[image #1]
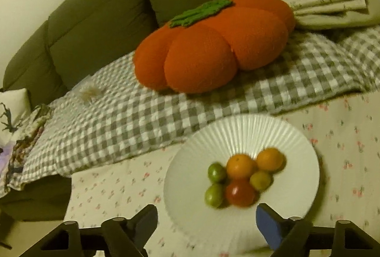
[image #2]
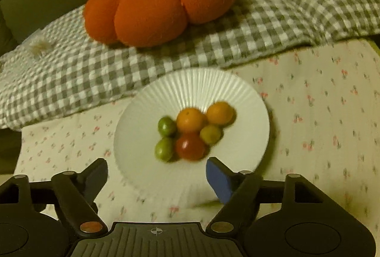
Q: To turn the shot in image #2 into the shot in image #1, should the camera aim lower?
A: No.
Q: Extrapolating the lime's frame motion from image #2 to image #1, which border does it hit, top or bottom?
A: Bottom.
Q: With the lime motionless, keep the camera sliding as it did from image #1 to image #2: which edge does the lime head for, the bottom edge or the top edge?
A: The top edge.
